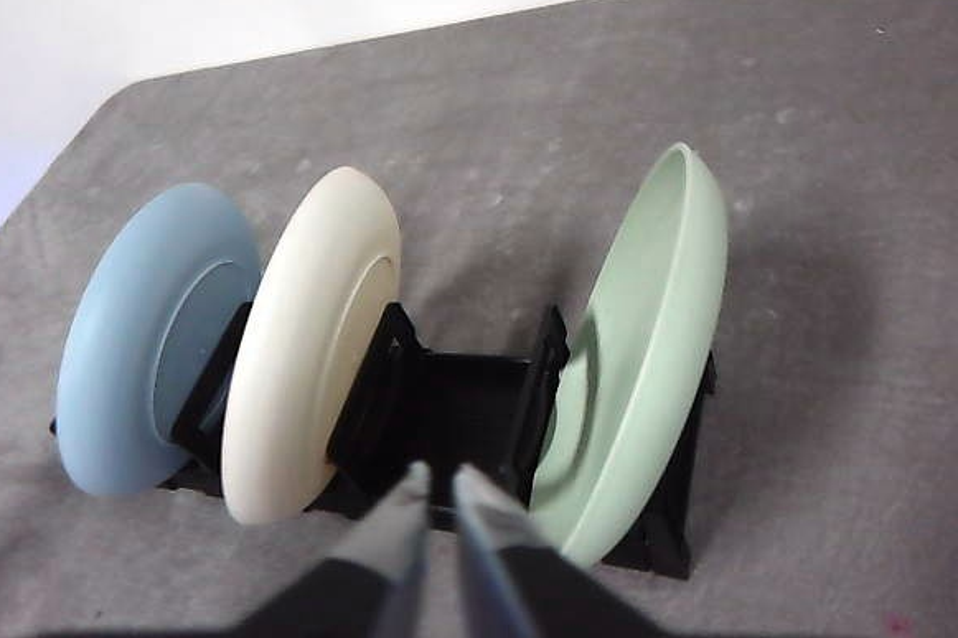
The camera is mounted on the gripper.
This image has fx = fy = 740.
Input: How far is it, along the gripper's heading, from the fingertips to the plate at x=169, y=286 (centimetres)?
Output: around 27.5 centimeters
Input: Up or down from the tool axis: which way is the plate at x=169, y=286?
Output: down
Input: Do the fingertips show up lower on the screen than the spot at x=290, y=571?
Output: no
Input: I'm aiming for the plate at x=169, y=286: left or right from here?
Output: left
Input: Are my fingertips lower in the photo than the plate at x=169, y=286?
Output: yes
